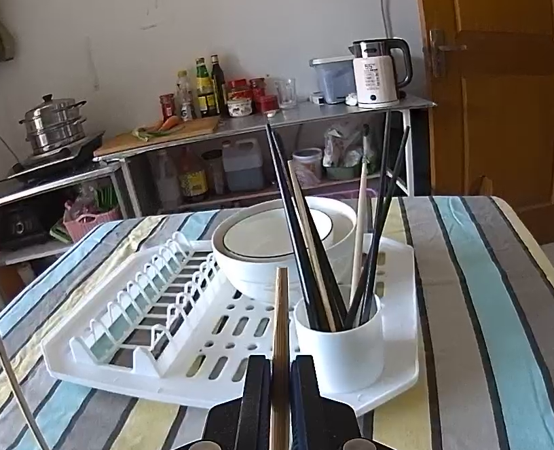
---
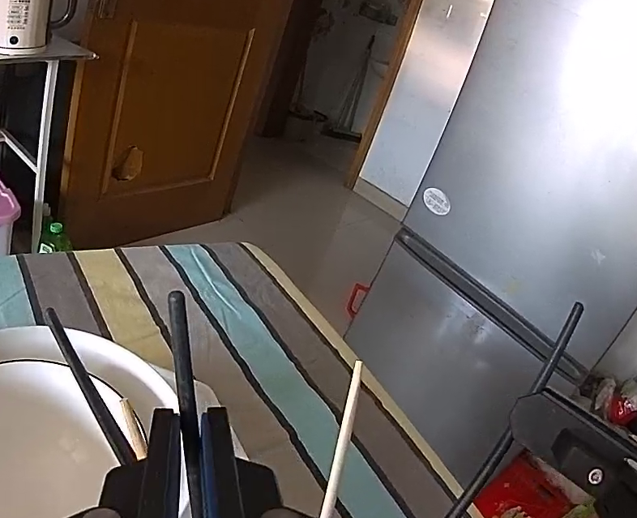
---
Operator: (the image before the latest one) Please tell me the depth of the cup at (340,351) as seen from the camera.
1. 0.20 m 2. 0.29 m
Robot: 2
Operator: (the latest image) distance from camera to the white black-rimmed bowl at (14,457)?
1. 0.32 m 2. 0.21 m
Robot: 2
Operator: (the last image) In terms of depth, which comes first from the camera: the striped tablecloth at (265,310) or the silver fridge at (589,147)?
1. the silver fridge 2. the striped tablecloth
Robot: 2
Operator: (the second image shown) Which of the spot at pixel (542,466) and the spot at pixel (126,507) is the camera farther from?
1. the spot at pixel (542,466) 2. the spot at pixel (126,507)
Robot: 1
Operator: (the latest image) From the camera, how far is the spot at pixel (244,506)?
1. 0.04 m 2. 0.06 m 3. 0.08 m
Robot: 3
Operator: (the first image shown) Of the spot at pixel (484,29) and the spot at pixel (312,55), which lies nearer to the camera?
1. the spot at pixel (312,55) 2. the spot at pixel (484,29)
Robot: 2
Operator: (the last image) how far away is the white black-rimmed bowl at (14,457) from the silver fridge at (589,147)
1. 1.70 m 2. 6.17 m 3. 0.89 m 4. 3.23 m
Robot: 3
